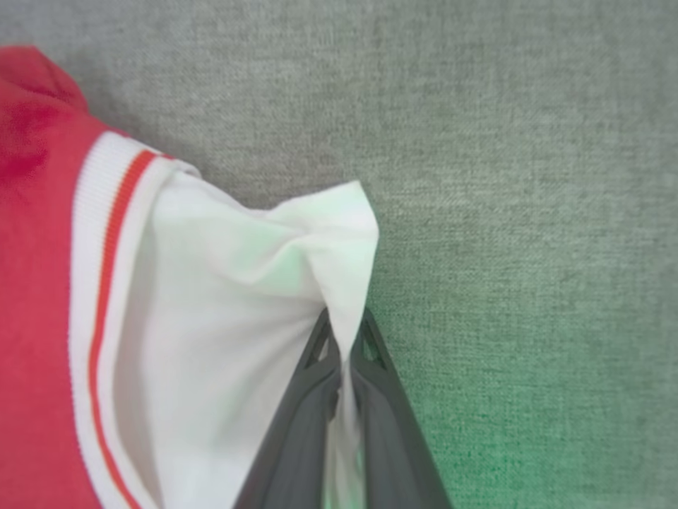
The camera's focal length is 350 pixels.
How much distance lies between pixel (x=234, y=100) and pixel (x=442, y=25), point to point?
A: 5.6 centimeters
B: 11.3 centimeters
A
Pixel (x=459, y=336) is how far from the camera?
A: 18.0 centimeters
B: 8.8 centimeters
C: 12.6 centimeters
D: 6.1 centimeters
B
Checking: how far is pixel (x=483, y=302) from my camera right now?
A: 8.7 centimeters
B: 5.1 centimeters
A
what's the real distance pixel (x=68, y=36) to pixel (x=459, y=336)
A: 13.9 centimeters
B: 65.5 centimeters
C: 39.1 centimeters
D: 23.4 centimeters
A
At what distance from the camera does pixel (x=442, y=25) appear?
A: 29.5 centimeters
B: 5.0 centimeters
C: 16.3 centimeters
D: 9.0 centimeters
D
